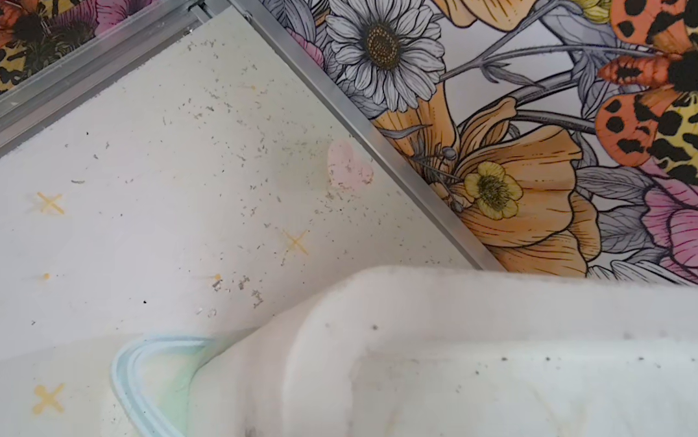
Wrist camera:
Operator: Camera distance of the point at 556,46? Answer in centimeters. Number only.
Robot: 33.6
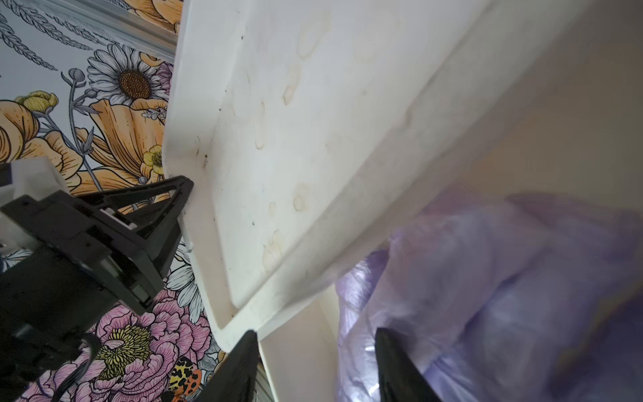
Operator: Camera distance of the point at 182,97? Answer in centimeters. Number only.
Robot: 19.2
